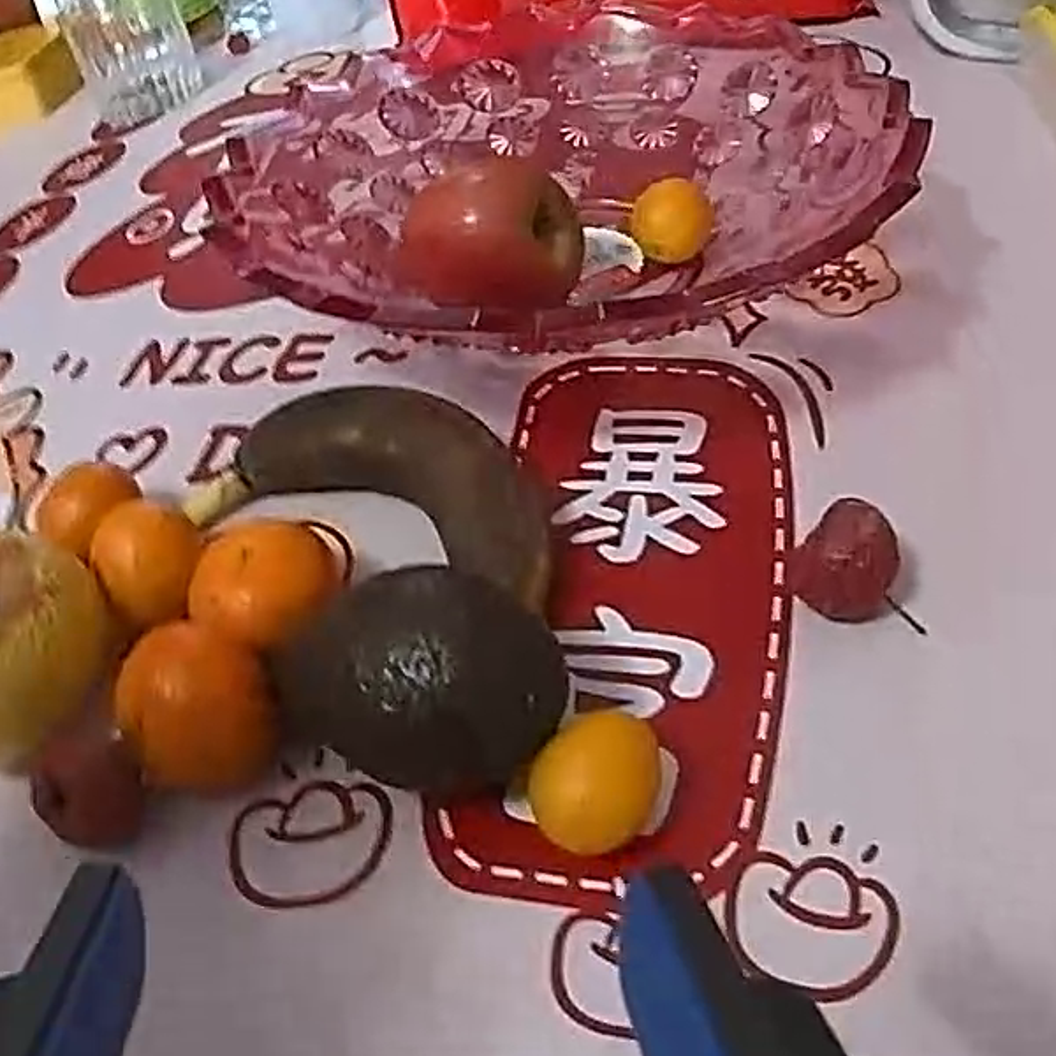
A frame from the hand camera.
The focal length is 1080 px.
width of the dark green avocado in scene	6.6 centimetres
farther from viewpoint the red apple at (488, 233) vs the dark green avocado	the red apple
